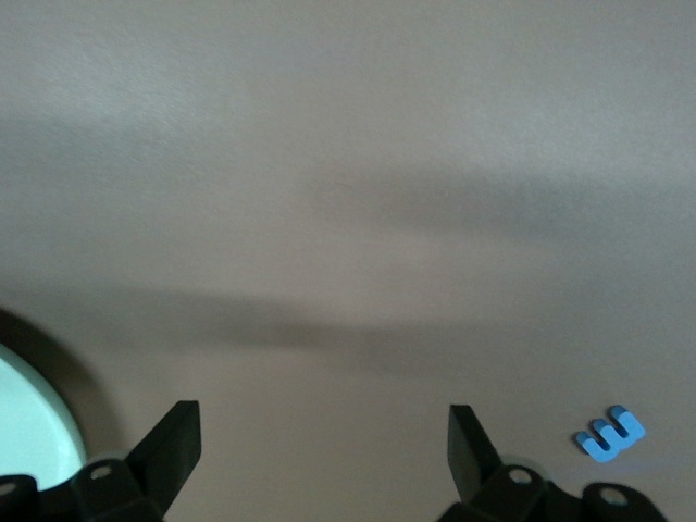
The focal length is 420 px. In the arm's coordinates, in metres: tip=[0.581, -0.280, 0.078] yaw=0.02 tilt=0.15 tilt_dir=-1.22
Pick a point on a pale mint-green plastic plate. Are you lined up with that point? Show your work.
Pale mint-green plastic plate: pixel (41, 446)
Spot straight below the gripper: (326, 339)
Offset right in the picture ≈ -0.172 m
Offset up in the picture ≈ -0.061 m
Picture right, in the arm's axes = (cos(yaw), sin(yaw)) = (cos(0.02), sin(0.02)) = (1.000, 0.020)
Picture up, in the arm's axes = (-sin(yaw), cos(yaw)) = (-0.020, 1.000)
Move = offset right · picture right + offset up · picture up = -0.172 · (1.000, 0.020) + (-0.061) · (-0.020, 1.000) = (-0.171, -0.064) m
Target = tip + move = (0.581, -0.280) + (-0.171, -0.064) = (0.410, -0.344) m
Distance to move = √((-0.171)² + (-0.064)²) = 0.183 m
Lined up (within 0.02 m)? 0.183 ≥ 0.02, so no
